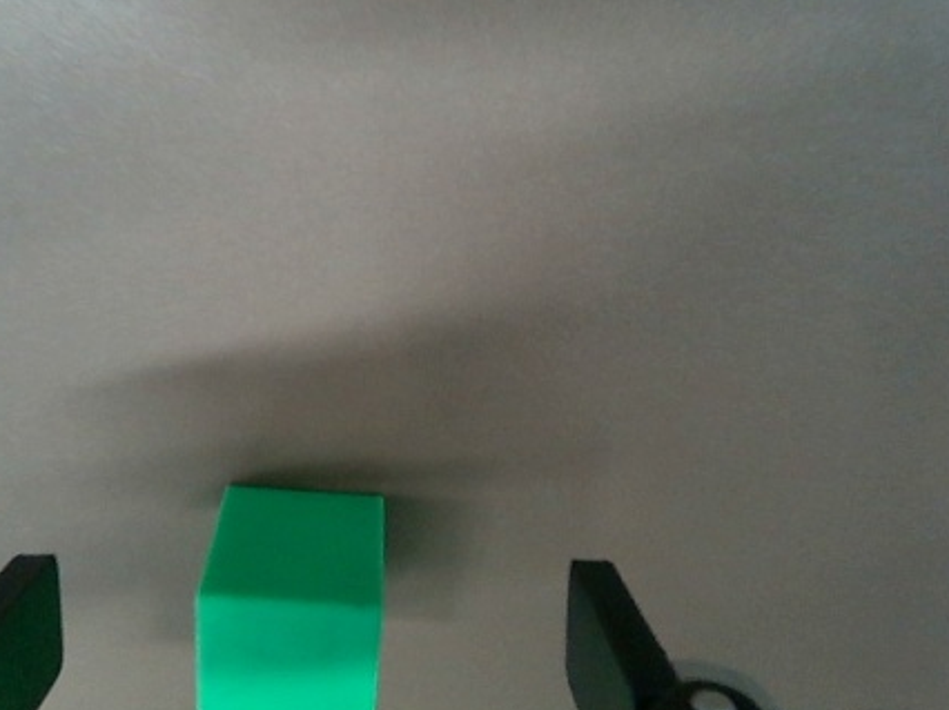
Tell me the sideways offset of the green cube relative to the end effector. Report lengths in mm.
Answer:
4 mm to the left
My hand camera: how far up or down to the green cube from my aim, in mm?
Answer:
10 mm up
